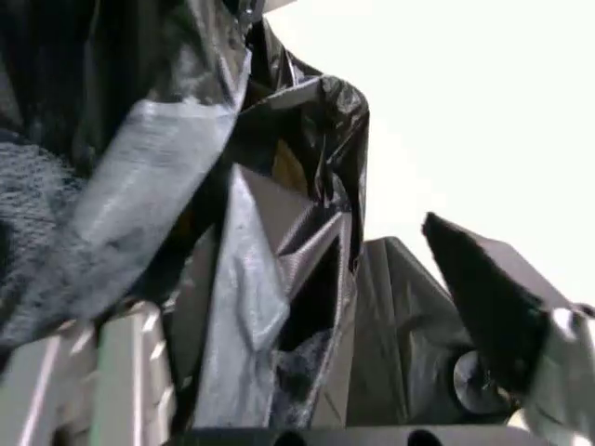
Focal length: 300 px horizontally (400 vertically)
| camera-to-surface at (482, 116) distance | 47.1 cm. |
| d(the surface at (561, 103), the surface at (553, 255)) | 18.1 cm. |
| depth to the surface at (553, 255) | 39.4 cm. |
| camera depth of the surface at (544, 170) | 42.3 cm. |
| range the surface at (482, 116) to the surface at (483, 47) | 10.3 cm. |
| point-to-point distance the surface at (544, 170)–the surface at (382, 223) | 23.2 cm. |
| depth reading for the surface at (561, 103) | 44.0 cm. |
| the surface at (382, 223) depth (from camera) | 47.4 cm. |
